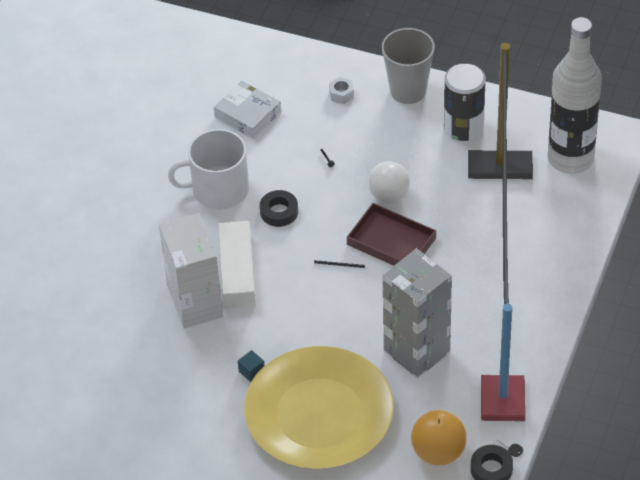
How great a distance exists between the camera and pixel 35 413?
10.934ft

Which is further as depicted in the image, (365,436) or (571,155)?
(571,155)

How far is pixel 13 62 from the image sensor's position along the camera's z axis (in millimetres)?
3800

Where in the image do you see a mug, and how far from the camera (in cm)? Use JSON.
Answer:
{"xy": [216, 169], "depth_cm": 362.5}

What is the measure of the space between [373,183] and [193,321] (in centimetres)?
37.0

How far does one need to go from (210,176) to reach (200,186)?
0.039 m

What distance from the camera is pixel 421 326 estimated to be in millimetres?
3258

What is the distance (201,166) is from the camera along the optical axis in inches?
142.09

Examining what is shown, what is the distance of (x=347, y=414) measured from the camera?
330.8cm

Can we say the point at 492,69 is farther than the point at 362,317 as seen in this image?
Yes

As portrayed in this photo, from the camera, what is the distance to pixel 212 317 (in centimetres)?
342.7

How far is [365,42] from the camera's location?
4.962 m

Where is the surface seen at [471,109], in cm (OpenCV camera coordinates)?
(24.4, -21.0, 358.9)

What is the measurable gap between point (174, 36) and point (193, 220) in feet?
1.850

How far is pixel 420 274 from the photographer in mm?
3237

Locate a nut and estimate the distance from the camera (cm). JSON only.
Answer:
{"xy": [341, 95], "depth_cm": 369.8}

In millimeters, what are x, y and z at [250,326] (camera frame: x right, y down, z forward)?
(-107, 133, 3423)

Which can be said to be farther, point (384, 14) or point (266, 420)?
point (384, 14)

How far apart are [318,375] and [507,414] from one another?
0.957ft
